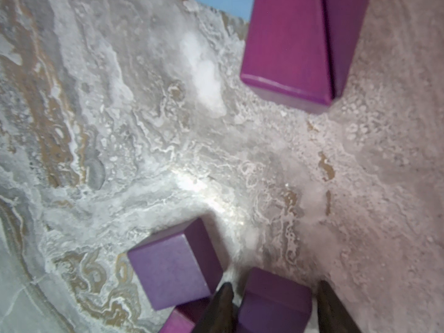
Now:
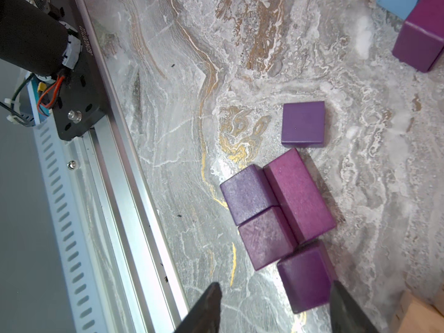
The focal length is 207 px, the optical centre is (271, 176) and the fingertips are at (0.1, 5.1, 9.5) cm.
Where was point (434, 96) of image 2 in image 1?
[347, 148]
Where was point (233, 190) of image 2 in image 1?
out of view
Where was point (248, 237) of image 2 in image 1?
out of view
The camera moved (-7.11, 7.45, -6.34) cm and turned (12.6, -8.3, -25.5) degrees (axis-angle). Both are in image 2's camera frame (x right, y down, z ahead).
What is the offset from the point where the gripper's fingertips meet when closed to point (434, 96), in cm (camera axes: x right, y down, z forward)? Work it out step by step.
In image 1: (347, 148)
Lens distortion: small
With the camera's turn undone = (347, 148) rotated by (-12.6, 8.3, 25.5) degrees = (378, 237)
Parallax in y = 237 - 96 = 141 px
Pixels from centre = 237 - 176 = 61 px
Depth = (focal length * move down - pixels from centre * move ahead) / parallax = (207 * 7.45 - 61 * (-6.34)) / 141 = (1542.15 - (-386.74)) / 141 = 1928.89 / 141 = 13.7 cm
Right of the camera: about 10.8 cm
Down from the camera: about -4.9 cm
From the fingertips = (right, down, depth) - fingertips = (10.8, -4.9, 13.7) - (0.1, 5.1, 9.5) = (10.7, -10.0, 4.2) cm
Between the fingers? no
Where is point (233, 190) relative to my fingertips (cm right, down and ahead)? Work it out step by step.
In image 1: out of view, so can't triangulate
Depth: about 14.5 cm
Right of the camera = (x - centre x) * depth / focal length = (233 - 271) * 14.5 / 207 = -2.7 cm
Down from the camera = (y - centre y) * depth / focal length = (190 - 176) * 14.5 / 207 = 1.0 cm
From the fingertips = (right, down, depth) - fingertips = (-2.7, 1.0, 14.5) - (0.1, 5.1, 9.5) = (-2.8, -4.1, 5.0) cm
Between the fingers? no
